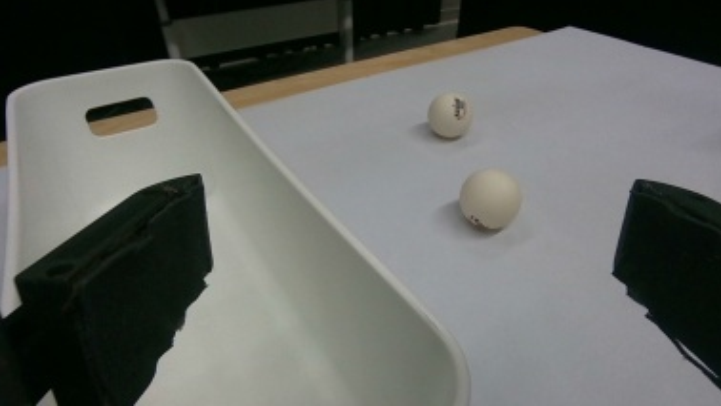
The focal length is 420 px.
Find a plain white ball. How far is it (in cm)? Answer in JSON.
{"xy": [491, 201], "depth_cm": 26.2}
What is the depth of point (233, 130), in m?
0.217
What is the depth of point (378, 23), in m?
2.523
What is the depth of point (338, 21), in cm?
195.4
